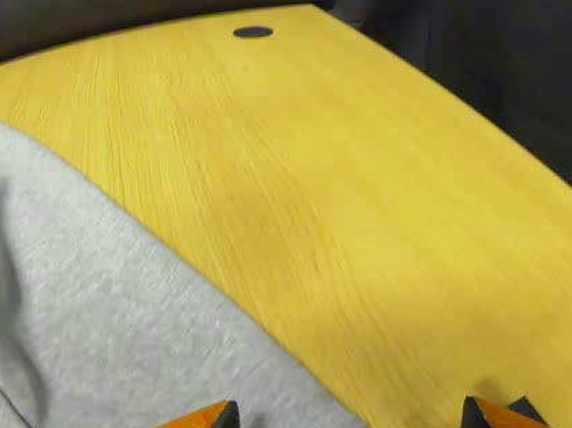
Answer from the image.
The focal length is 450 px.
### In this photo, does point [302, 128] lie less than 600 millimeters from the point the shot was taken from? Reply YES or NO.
YES

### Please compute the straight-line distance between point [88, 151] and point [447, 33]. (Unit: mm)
709

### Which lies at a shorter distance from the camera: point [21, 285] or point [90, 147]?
point [21, 285]

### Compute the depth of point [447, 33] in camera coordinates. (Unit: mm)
747

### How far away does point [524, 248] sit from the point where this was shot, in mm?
248

